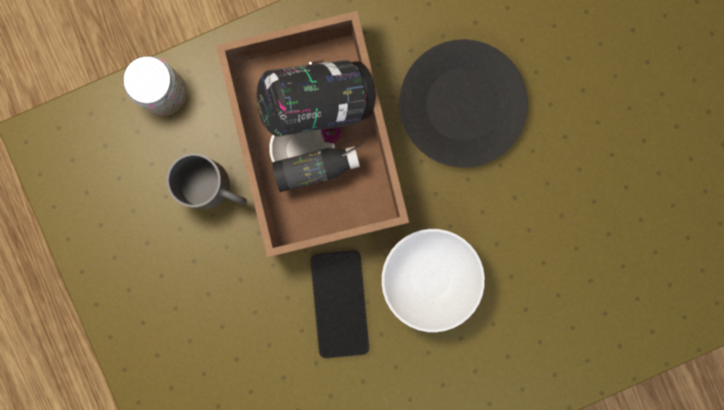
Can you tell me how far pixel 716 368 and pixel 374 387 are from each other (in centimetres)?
95.6

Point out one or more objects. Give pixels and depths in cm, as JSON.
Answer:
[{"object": "plate", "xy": [463, 103], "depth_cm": 169.5}, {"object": "bottle", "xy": [312, 167], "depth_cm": 161.5}]

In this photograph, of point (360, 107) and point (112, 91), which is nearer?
point (360, 107)

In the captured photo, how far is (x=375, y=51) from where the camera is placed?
1701 mm

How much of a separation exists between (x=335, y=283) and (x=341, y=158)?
0.191m

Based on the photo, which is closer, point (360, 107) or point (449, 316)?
point (360, 107)

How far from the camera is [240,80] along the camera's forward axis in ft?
5.566

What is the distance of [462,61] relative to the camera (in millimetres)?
1693

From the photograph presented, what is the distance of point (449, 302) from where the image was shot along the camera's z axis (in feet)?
5.509

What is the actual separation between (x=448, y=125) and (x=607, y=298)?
13.63 inches

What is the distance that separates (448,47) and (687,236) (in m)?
0.449

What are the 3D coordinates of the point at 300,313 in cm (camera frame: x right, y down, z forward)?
(-9.1, 16.0, 168.9)

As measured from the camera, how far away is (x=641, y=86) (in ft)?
5.577

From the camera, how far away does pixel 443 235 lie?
164.8 cm

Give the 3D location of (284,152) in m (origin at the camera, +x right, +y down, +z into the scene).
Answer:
(-0.114, -0.077, 1.687)

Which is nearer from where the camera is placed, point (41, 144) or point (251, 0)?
point (41, 144)

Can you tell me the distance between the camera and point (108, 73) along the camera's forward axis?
7.706ft

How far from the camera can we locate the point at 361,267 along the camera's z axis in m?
1.684
